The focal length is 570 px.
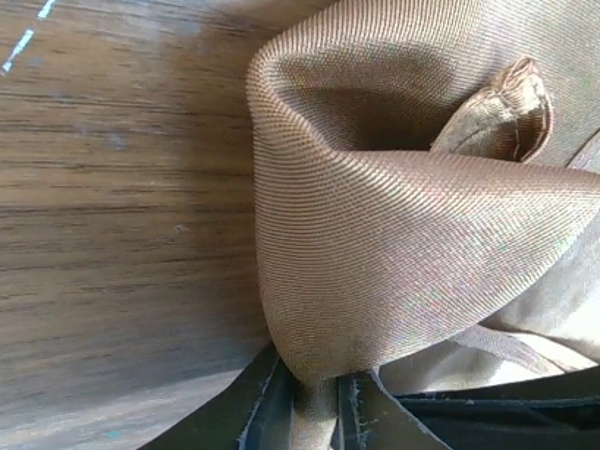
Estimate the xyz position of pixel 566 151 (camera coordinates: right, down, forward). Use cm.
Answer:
(7.1, -2.0, 14.8)

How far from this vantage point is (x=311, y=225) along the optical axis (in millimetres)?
100

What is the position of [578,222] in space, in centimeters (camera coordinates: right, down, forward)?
(5.4, -0.1, 10.8)

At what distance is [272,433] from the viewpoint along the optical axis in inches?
3.85

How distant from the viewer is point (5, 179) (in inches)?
3.60

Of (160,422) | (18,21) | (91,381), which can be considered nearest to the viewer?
(18,21)

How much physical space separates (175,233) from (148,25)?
4.0 cm

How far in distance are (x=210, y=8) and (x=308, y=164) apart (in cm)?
2.8

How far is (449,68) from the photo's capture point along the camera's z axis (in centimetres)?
11.1

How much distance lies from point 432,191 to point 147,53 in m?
0.049

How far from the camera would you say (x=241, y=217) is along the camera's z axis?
11.6cm

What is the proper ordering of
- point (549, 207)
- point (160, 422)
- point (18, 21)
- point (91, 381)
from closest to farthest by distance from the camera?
point (18, 21), point (549, 207), point (91, 381), point (160, 422)

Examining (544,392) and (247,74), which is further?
(544,392)

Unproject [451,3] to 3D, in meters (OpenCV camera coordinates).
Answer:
(0.027, -0.039, 0.102)

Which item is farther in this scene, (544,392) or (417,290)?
(544,392)

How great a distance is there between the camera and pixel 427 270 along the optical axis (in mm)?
102

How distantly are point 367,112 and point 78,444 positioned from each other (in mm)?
104

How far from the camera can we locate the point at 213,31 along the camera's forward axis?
91 millimetres

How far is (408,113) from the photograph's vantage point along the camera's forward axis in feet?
0.378

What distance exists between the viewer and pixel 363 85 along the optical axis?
4.19 inches

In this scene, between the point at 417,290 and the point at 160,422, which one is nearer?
the point at 417,290

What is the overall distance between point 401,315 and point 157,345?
0.183ft

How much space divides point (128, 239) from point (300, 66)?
44 mm
